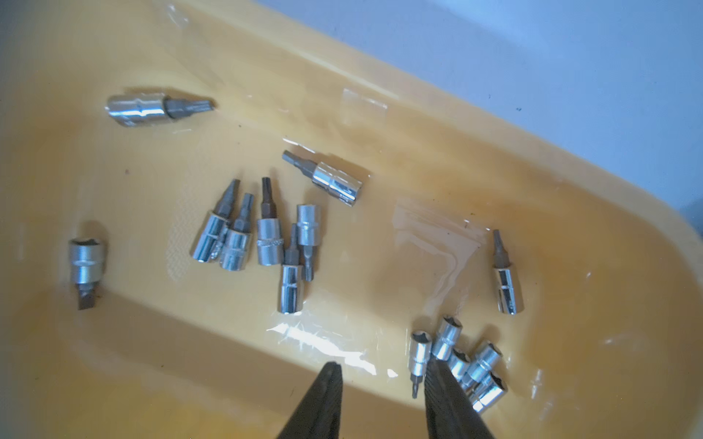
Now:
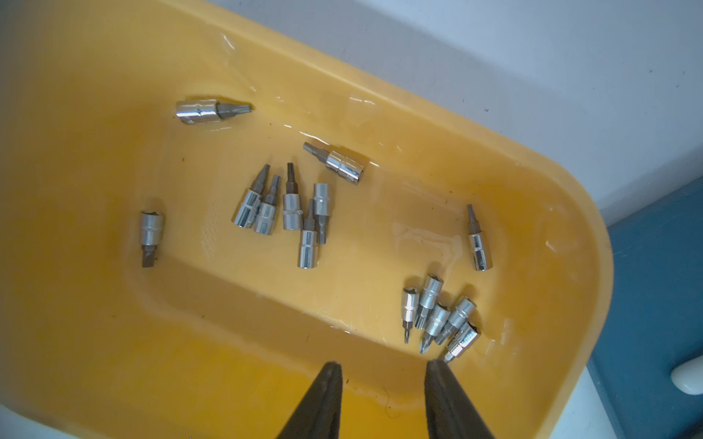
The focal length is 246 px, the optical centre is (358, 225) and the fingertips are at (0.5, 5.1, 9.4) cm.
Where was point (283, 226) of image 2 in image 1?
[258, 260]
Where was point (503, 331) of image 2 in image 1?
[535, 384]
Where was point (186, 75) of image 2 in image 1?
[123, 63]
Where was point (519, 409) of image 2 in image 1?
out of view
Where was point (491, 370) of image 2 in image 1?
[516, 429]
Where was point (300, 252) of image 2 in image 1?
[280, 293]
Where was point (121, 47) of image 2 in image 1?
out of view
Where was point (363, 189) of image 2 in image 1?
[360, 210]
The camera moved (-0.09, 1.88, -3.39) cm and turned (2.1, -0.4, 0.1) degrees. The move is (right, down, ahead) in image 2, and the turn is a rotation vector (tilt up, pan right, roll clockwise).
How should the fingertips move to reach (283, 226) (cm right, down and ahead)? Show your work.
Same point in image 1: (258, 260)
Lens distortion: small
Without the rotation = (258, 260) rotated by (-2.1, 0.4, -0.1) degrees = (259, 269)
Disparity in y = 269 − 226 = 43 px
Pixels from centre = 269 − 225 = 44 px
Depth = (focal length × move down − pixels from centre × move ahead) ÷ disparity = (246 × 1.88 − 44 × (-3.39)) ÷ 43 = (462.48 − (-149.16)) ÷ 43 = 611.64 ÷ 43 = 14.2 cm
Right of the camera = (x − centre x) × depth ÷ focal length = (283 − 358) × 14.2 ÷ 246 = -4.3 cm
Down from the camera = (y − centre y) × depth ÷ focal length = (226 − 225) × 14.2 ÷ 246 = 0.1 cm
From the fingertips = (right, down, depth) − fingertips = (-4.3, 0.1, 14.2) − (0.5, 5.1, 9.4) = (-4.8, -5.0, 4.8) cm
Between the fingers? no
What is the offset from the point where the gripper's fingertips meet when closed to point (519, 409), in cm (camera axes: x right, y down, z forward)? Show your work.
Same point in image 1: out of view, so can't triangulate
Depth ≈ 11.5 cm
Right of the camera ≈ 7.5 cm
Down from the camera ≈ 8.0 cm
From the fingertips = (right, down, depth) − fingertips = (7.5, 8.0, 11.5) − (0.5, 5.1, 9.4) = (7.0, 2.9, 2.1) cm
Between the fingers? no
